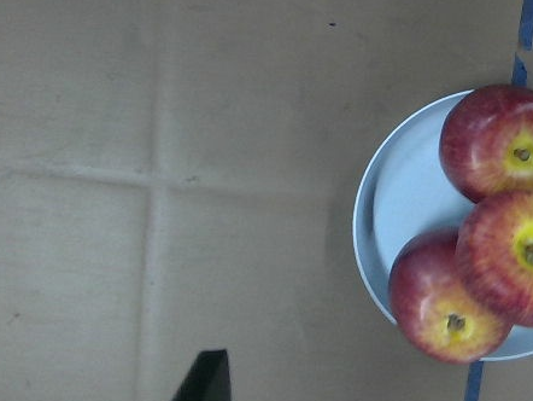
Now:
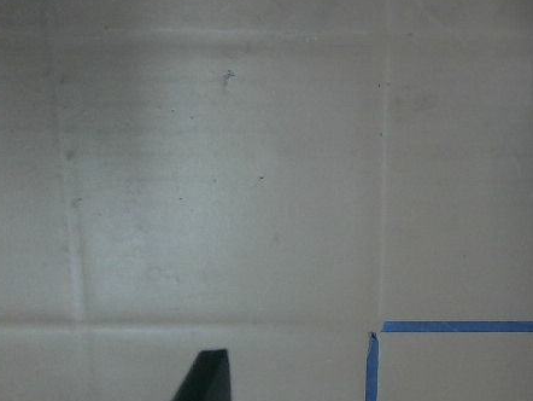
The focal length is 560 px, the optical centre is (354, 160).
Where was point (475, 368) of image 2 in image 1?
out of view
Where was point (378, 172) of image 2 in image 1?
[145, 324]
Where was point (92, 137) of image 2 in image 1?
out of view
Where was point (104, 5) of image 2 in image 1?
out of view
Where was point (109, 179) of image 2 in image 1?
out of view
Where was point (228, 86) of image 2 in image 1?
out of view
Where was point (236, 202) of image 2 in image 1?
out of view
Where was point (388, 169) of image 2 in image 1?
[157, 323]
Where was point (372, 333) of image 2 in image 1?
out of view
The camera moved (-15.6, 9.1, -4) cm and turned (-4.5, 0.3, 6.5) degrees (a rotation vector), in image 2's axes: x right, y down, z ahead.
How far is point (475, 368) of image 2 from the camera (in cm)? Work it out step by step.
Match in image 1: out of view, so can't triangulate
Estimated depth ~ 47.9 cm
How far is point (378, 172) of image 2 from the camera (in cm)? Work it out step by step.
Match in image 1: (145, 324)
Lens distortion: small
Corrected for the turn = (145, 324) rotated by (4.5, -0.3, -6.5) degrees = (163, 300)
Shift in x = 163 - 378 = -215 px
Pixels from centre = 163 - 354 = -191 px
Depth = (focal length * move right - pixels from centre * move ahead) / shift = (560 * (-15.6) - (-191) * (-4)) / (-215) = (-8736 - 764) / (-215) = -9500 / (-215) = 44.2 cm
